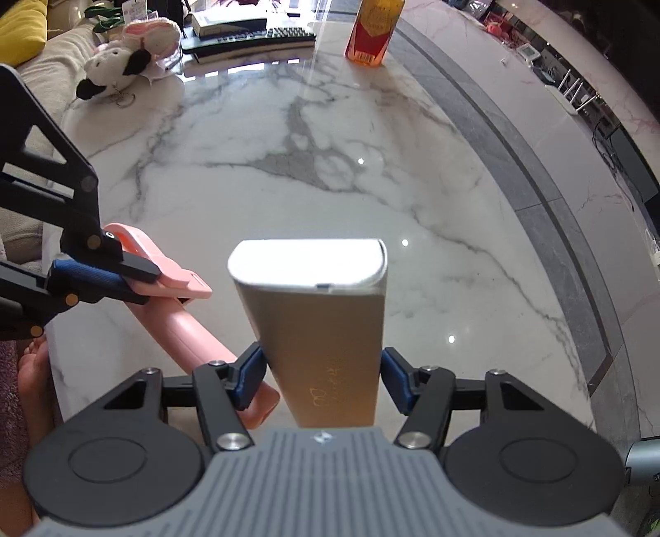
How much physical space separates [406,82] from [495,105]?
1.258 meters

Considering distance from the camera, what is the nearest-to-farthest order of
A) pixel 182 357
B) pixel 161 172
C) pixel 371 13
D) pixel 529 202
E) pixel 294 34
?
pixel 182 357 → pixel 161 172 → pixel 371 13 → pixel 294 34 → pixel 529 202

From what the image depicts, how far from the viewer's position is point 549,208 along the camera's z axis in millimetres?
1051

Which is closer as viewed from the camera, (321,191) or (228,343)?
(228,343)

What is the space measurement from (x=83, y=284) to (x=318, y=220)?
0.216 m

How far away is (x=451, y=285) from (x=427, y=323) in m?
0.054

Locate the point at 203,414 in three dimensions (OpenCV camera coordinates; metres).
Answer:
(-0.029, 0.033, 0.064)

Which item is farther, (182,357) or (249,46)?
(249,46)

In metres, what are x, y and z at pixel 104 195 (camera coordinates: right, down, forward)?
(-0.233, -0.086, 0.254)

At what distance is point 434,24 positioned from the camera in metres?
1.344

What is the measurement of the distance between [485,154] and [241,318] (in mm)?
1199

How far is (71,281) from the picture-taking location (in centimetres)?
11.2

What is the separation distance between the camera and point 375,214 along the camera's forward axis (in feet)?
1.021

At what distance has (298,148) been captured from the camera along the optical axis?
32.3 cm

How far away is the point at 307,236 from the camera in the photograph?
28.5cm

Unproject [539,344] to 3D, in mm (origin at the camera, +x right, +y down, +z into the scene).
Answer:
(257, 82, 303)

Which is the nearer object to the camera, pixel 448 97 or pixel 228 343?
pixel 228 343

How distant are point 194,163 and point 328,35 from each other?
15.59 inches

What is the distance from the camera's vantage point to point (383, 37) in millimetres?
369

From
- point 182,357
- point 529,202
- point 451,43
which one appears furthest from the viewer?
point 451,43

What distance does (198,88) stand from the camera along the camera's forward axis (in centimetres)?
33.2

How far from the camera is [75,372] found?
0.627 feet

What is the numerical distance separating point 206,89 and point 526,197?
1188mm
